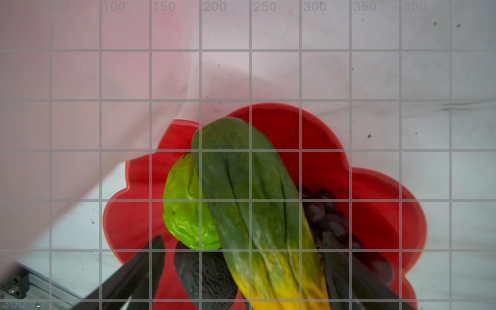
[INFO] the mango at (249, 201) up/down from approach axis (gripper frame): up 3 cm
